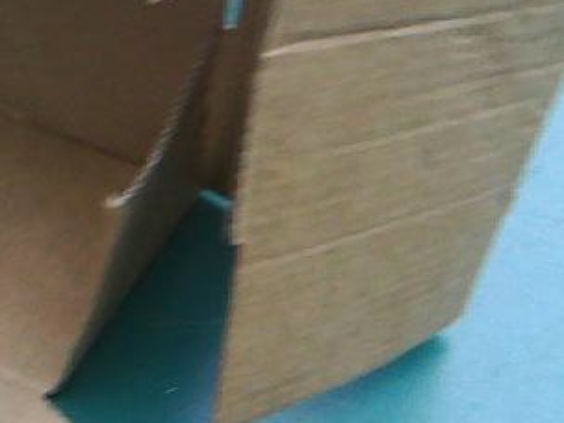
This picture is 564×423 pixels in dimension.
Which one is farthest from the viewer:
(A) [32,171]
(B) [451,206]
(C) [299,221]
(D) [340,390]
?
(A) [32,171]

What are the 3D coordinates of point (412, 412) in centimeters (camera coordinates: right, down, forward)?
(3.9, 6.1, 27.8)

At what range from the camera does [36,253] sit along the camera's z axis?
303 mm

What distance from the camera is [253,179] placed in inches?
7.19

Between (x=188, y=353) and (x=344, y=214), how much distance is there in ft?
0.316

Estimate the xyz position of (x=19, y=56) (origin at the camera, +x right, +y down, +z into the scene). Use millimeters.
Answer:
(-95, -56, 327)

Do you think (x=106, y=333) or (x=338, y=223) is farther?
(x=106, y=333)

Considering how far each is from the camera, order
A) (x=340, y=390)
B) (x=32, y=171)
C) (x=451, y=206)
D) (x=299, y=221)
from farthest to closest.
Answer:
1. (x=32, y=171)
2. (x=340, y=390)
3. (x=451, y=206)
4. (x=299, y=221)

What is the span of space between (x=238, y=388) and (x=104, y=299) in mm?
64

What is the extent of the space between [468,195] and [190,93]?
0.276 feet

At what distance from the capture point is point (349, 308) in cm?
23.9

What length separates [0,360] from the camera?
0.899 feet

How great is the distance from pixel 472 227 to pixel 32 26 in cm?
16.6

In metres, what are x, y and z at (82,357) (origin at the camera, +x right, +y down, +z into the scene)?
(-0.062, 0.045, 0.278)

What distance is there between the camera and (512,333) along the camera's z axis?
30.2 cm

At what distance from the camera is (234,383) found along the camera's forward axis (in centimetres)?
22.8

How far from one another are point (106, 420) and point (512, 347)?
0.426 feet

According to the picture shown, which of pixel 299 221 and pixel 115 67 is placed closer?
pixel 299 221

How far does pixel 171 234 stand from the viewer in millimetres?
315

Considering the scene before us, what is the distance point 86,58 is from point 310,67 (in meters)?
0.162

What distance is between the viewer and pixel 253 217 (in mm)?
190

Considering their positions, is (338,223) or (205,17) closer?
(338,223)

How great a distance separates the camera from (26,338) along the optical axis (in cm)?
28.1
